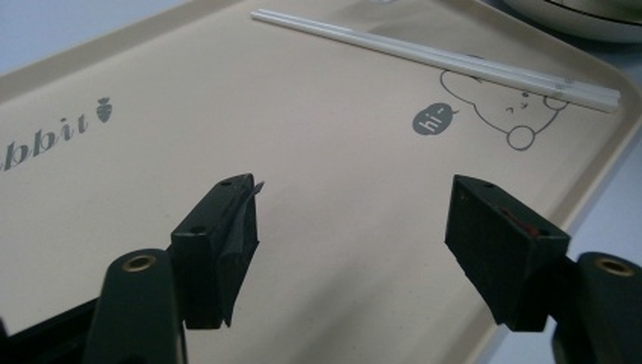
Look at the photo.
<question>What is the depth value of the chopsticks at column 432, row 52?</question>
<answer>I'd estimate 22.4 centimeters.</answer>
<question>Would you say pixel column 265, row 87 lies more than 9.8 centimeters from where the camera is? Yes or no?</question>
<answer>Yes.</answer>
<question>What is the distance between the camera and pixel column 467, row 281?</question>
<answer>It's 14.5 centimeters away.</answer>
<question>Range to pixel column 491, row 37?</question>
<answer>Maybe 24.0 centimeters.</answer>
<question>How far does pixel column 161, row 149 lie from the point of view of this shot?</question>
<answer>Roughly 17.7 centimeters.</answer>
<question>How far does pixel column 415, row 257 lie from the point of view of this shot?</question>
<answer>15.0 centimeters.</answer>
<question>What's the distance to pixel column 610, row 67 from the camera position?</question>
<answer>Around 20.9 centimeters.</answer>
<question>In this picture, how far from the camera is pixel column 517, row 150?</question>
<answer>18.5 centimeters or so.</answer>
